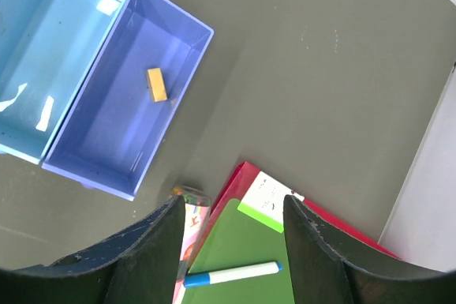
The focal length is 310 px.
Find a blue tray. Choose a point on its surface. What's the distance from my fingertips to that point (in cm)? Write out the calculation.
Where the fingertips would meet: pixel (233, 201), depth ≈ 14.9 cm
Blue tray: pixel (110, 136), depth ≈ 31.8 cm
Forward = object depth − fingertip depth = 31.8 − 14.9 = 16.9 cm
Right of the fingertips ≈ -13.1 cm
Down from the fingertips ≈ -4.4 cm
Distance = √(forward² + right² + down²) = √(16.9² + (-13.1)² + (-4.4)²) = 21.8 cm
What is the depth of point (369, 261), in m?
0.073
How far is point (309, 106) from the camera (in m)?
0.399
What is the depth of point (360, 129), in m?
0.432
